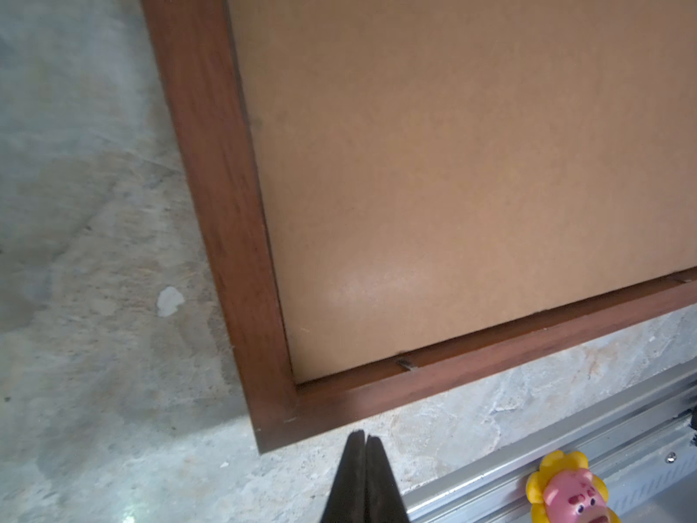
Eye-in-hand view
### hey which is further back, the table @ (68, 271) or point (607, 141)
Point (607, 141).

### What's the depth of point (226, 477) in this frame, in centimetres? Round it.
Roughly 11 cm.

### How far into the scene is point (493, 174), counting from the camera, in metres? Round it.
Roughly 0.10 m.

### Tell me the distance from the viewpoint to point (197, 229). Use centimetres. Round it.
Roughly 9 cm.

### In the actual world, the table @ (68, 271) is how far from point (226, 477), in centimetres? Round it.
Roughly 9 cm.

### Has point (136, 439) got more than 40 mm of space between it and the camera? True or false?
True.

